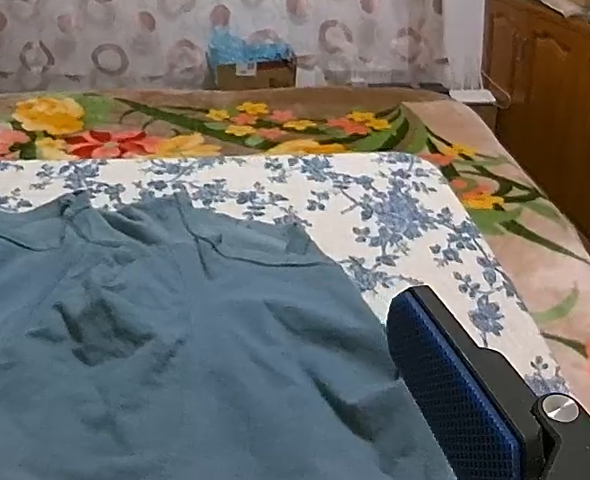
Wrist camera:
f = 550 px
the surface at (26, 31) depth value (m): 1.87
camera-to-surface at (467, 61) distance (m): 1.96
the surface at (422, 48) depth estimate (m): 1.94
